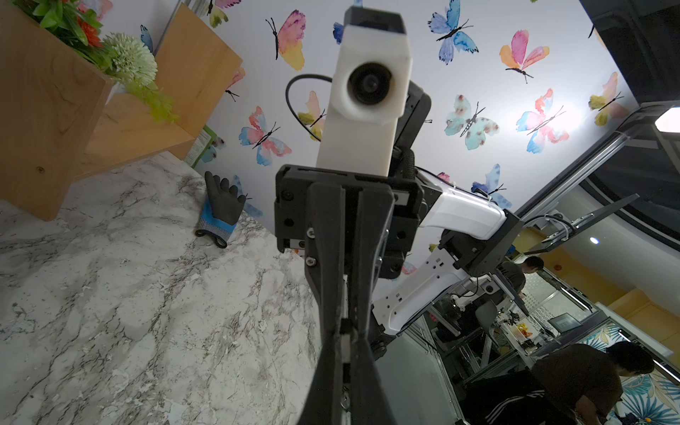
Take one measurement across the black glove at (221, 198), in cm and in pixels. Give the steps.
Physical size ≈ 9.7 cm
Opposite edges: (207, 192), (243, 208)
Apparent size = √((243 − 207)² + (208 − 192)²) = 39 px
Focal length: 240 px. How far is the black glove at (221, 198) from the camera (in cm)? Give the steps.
Depth = focal length × physical size ÷ apparent size = 240 × 9.7 ÷ 39 = 59.7 cm
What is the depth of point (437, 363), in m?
0.943
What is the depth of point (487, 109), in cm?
67.5
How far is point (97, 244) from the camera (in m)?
0.361
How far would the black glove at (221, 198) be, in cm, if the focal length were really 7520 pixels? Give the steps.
Depth = focal length × physical size ÷ apparent size = 7520 × 9.7 ÷ 39 = 1870.4 cm
